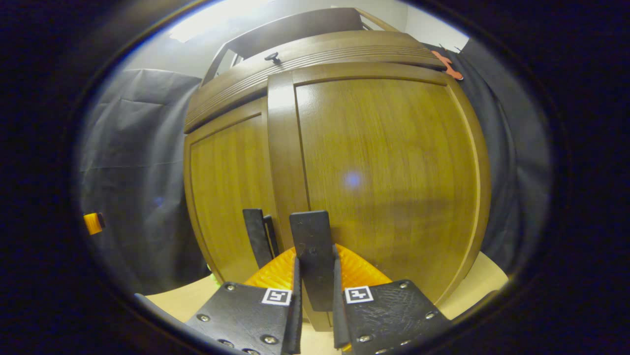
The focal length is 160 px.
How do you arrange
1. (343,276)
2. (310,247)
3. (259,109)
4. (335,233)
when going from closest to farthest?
1. (343,276)
2. (310,247)
3. (335,233)
4. (259,109)

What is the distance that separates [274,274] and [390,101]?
202mm

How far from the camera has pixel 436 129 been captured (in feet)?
0.414

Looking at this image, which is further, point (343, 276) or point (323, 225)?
point (323, 225)

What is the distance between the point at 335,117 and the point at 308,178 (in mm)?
75

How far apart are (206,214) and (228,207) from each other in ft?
0.238

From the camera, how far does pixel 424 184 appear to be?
131 mm

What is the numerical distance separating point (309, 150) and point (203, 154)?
0.730ft

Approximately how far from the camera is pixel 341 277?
0.082 metres

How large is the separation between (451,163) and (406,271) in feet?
0.497

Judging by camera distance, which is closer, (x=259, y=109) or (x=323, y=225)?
(x=323, y=225)

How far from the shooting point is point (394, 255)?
0.457 ft

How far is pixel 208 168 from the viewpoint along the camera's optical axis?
0.231 metres

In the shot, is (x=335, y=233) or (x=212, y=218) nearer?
(x=335, y=233)

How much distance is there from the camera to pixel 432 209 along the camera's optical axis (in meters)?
0.130

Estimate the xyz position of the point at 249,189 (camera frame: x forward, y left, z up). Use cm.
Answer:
(20.6, 9.2, -1.2)

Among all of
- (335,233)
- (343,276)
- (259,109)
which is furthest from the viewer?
(259,109)

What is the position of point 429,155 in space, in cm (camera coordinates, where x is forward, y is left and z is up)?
(12.9, -11.6, 3.0)

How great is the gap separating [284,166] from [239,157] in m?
0.101

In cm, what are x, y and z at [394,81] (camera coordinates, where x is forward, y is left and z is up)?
(13.1, -9.1, 13.1)

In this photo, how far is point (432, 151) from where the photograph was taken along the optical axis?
129mm

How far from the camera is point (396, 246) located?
5.46 inches

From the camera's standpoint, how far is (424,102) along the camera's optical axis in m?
0.127
